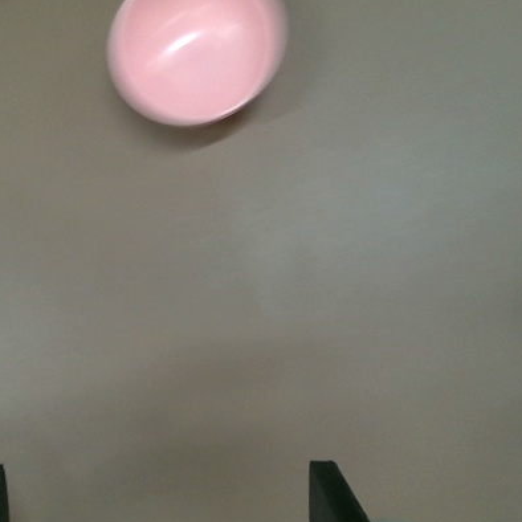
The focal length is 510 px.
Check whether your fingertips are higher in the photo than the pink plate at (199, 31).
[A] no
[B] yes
[A] no

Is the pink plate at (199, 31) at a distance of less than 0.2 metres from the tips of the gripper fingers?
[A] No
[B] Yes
[A] No

